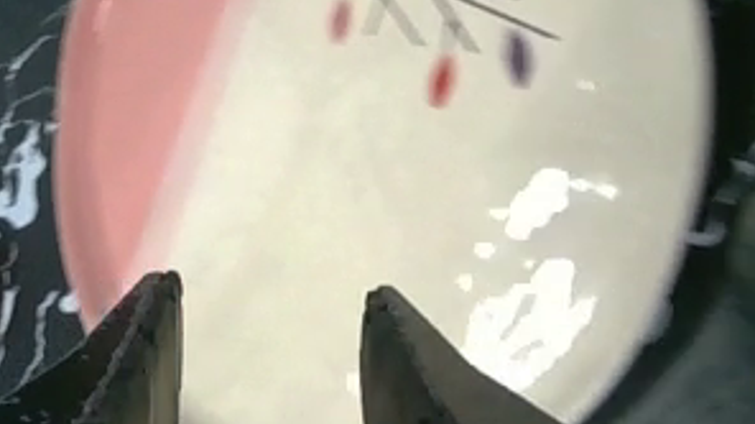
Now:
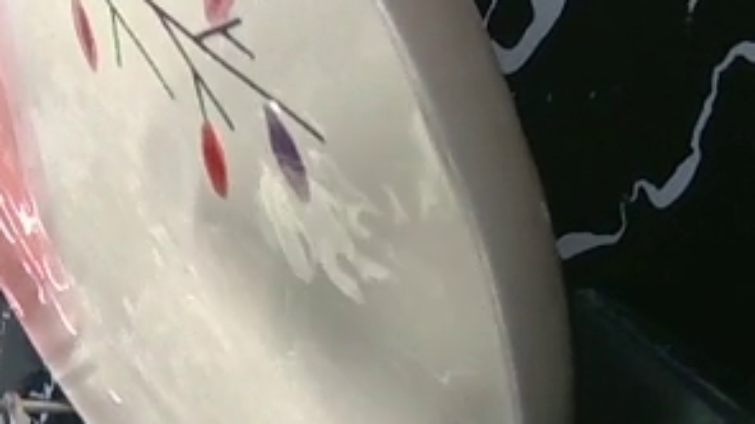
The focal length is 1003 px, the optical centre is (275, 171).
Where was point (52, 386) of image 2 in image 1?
out of view
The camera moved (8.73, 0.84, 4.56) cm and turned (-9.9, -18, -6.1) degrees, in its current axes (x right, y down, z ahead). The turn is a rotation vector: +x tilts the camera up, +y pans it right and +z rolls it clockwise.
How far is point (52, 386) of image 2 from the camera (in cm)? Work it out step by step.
Match in image 1: out of view, so can't triangulate
Depth ≈ 35.9 cm
